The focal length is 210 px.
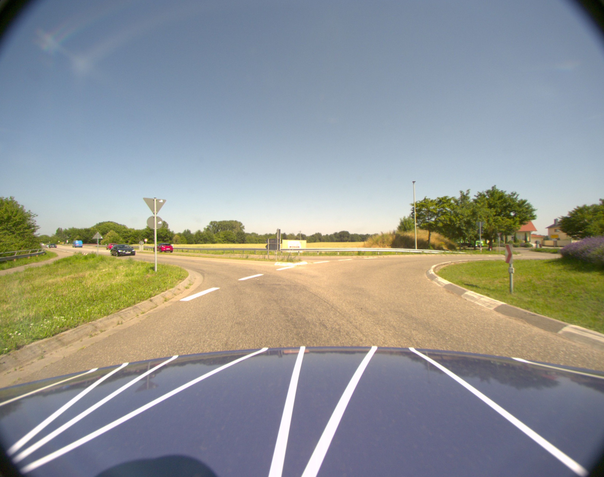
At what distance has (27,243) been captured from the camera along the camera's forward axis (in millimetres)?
25645

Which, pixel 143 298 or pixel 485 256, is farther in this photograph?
pixel 485 256

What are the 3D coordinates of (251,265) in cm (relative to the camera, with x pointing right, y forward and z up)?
(-361, 1470, -169)

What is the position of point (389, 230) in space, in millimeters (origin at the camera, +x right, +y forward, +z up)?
(13848, 33936, 1592)

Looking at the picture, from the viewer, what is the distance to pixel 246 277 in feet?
31.8

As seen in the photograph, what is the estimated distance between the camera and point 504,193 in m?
34.2

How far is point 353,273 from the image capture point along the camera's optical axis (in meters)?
10.3

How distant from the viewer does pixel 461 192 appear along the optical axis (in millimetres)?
28383

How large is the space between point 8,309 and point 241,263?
1083 centimetres

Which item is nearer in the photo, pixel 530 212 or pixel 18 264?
pixel 18 264

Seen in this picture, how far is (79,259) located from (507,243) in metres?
86.1

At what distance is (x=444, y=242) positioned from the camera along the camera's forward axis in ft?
123

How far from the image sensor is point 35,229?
103ft

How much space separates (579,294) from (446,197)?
88.5ft

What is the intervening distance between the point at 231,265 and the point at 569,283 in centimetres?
1540

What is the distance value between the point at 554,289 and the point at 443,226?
78.0 ft

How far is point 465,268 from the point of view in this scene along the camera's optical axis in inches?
455

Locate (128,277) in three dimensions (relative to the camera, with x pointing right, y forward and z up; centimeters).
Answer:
(-704, 854, -148)

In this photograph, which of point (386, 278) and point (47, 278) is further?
point (47, 278)

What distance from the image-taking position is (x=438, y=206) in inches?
1096

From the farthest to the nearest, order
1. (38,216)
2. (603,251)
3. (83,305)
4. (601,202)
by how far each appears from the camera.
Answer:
(601,202)
(38,216)
(603,251)
(83,305)

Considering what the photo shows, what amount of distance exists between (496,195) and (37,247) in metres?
65.5

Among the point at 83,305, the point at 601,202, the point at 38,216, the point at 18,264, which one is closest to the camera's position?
the point at 83,305
